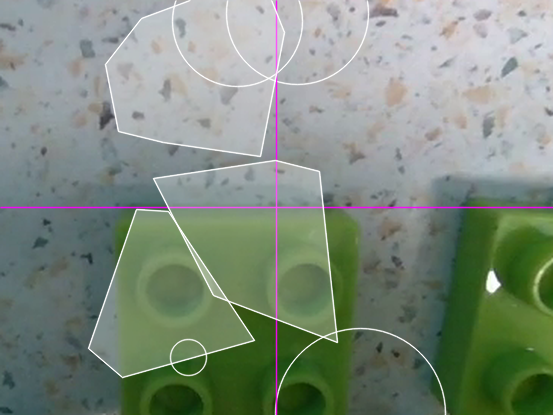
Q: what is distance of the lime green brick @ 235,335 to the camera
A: 0.077 m
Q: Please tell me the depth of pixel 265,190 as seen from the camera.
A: 0.084 m
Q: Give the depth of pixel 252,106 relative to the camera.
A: 0.082 m
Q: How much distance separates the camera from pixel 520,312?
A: 0.083 m
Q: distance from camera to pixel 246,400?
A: 0.079 m
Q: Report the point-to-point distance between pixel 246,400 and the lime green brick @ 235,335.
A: 0.010 m
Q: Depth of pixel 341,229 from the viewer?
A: 0.077 m
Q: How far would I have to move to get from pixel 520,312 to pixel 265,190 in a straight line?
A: 0.039 m
